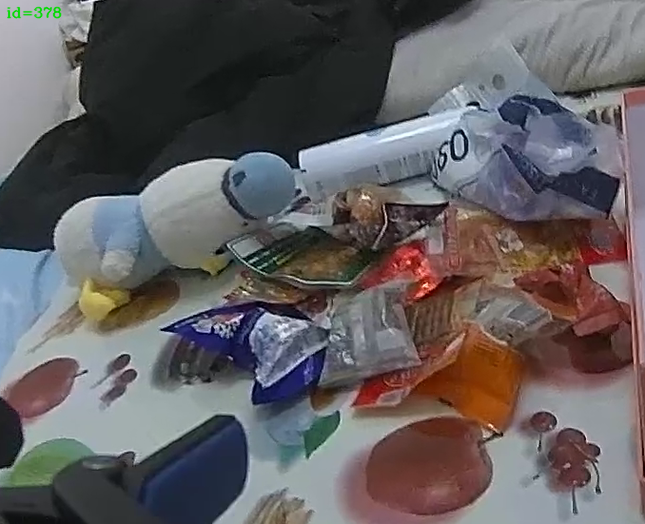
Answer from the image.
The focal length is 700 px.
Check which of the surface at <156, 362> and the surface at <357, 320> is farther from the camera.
The surface at <156, 362>
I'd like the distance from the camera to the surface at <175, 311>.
0.69 m
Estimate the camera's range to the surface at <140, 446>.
0.54 m
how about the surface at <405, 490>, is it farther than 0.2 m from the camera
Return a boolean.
True
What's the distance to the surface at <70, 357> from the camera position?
0.68 m
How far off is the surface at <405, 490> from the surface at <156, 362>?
0.29 m
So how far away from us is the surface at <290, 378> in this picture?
0.53 m
